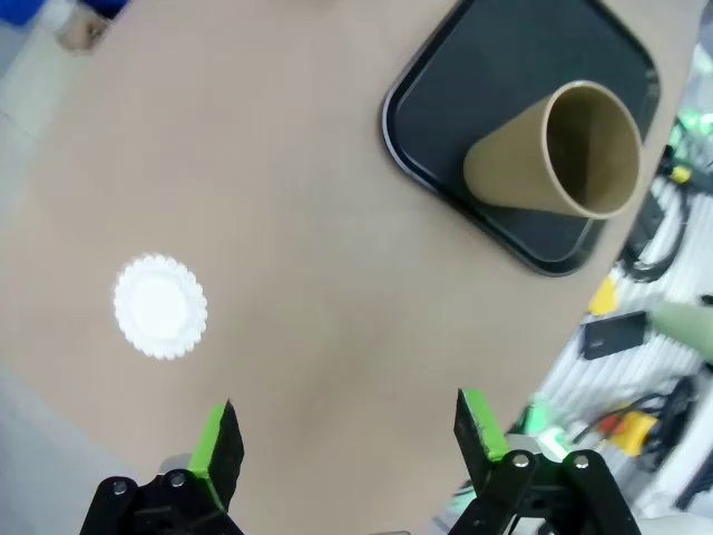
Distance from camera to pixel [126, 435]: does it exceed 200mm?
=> Yep.
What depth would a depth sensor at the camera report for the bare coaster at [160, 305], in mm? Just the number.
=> 336
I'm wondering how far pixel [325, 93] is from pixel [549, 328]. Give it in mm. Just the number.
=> 321
